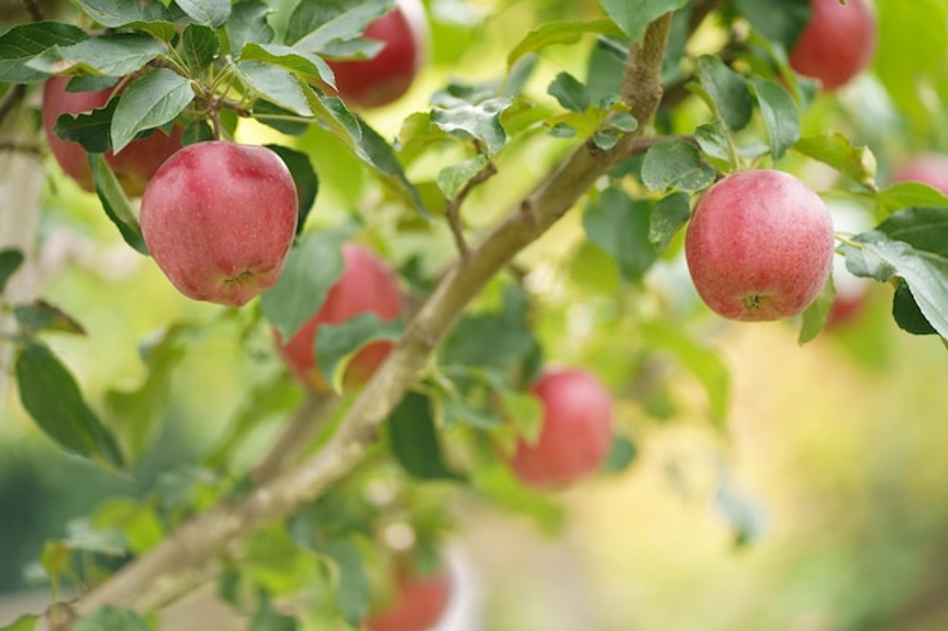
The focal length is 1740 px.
The true width of the ripe red apple @ (220, 220) is 7.5 cm.
The z-distance from the camera to the ripe red apple @ (220, 220) is 84.0 cm.
